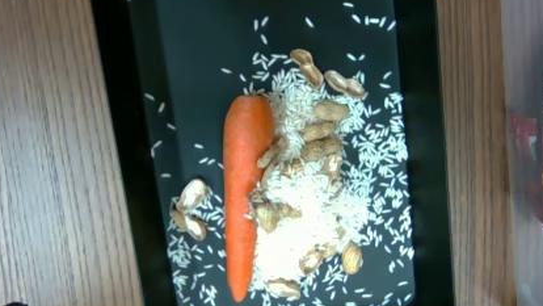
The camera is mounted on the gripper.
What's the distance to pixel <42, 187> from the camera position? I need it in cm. 28.4 centimeters
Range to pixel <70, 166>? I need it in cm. 28.3 centimeters
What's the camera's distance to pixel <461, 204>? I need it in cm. 29.2 centimeters
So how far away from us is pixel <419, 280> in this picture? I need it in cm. 29.4 centimeters
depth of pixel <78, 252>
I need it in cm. 29.0 centimeters
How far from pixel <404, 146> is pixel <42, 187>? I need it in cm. 24.7 centimeters
